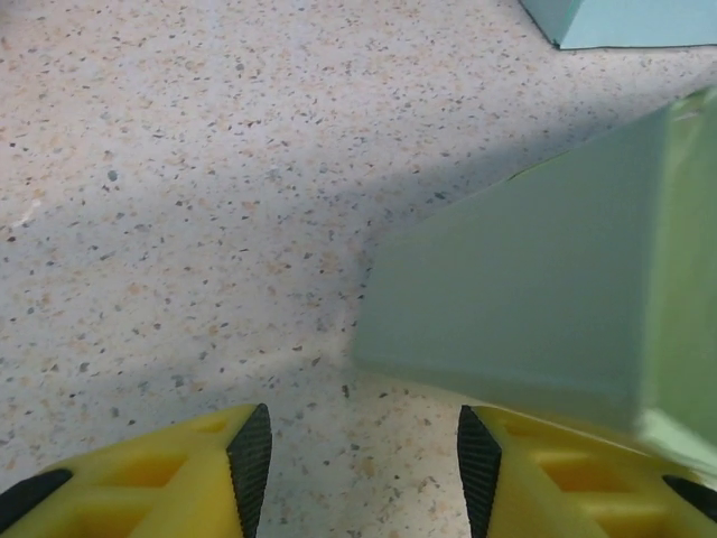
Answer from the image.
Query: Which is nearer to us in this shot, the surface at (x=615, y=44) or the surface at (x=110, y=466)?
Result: The surface at (x=110, y=466) is the nearer one.
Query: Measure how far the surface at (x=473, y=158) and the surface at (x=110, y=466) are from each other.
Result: Just about 191 millimetres.
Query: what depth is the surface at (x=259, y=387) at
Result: The camera is 143 millimetres from the surface at (x=259, y=387).
